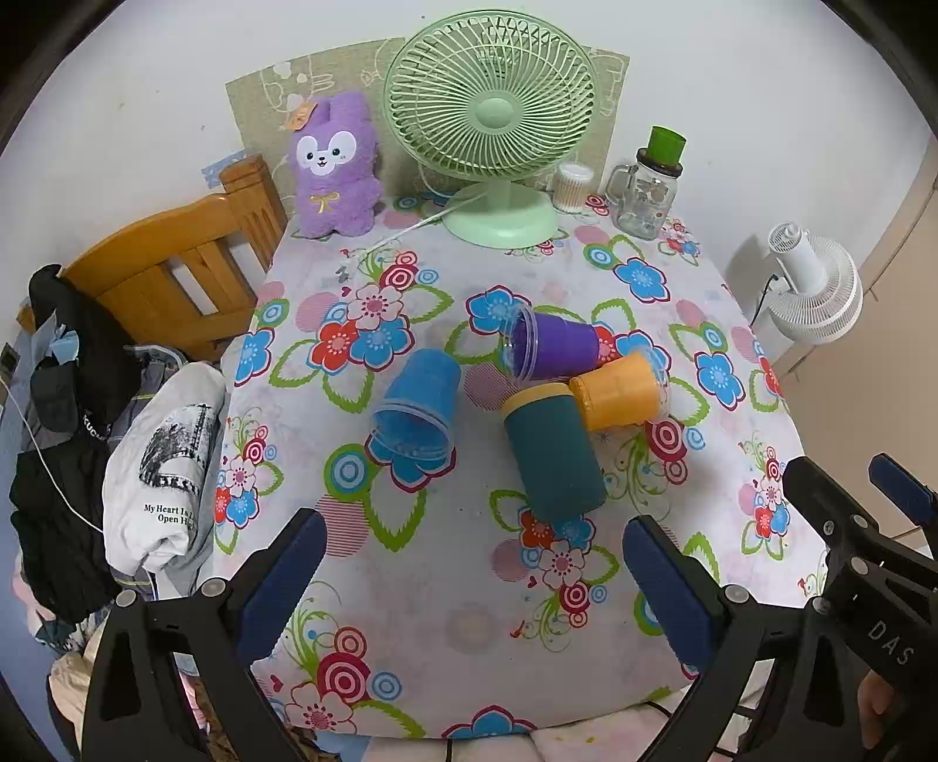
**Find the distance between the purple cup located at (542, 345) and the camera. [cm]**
The camera is separated from the purple cup located at (542, 345) by 31.3 cm.

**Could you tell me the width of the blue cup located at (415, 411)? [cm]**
The blue cup located at (415, 411) has a width of 6.0 cm.

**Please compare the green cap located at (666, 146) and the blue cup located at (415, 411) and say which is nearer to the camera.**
Comparing how far the green cap located at (666, 146) and the blue cup located at (415, 411) are from the camera, the nearer is the blue cup.

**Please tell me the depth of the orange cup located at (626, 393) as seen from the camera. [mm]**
The estimated depth of the orange cup located at (626, 393) from the camera is 298 mm.

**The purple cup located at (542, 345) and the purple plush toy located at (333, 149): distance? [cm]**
The real-world distance between the purple cup located at (542, 345) and the purple plush toy located at (333, 149) is approximately 39.3 cm.

